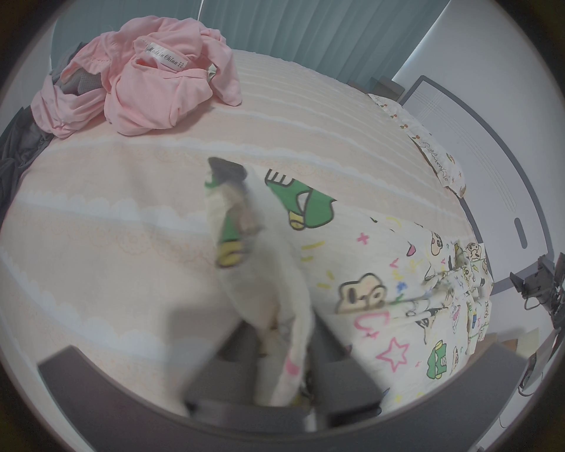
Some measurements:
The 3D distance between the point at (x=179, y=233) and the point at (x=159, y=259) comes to 19 mm.
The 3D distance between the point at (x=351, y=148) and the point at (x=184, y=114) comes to 215 mm.
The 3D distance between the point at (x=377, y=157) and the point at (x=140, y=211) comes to 316 mm.
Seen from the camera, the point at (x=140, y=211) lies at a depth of 77 mm.
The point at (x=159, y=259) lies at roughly 70 mm from the camera.
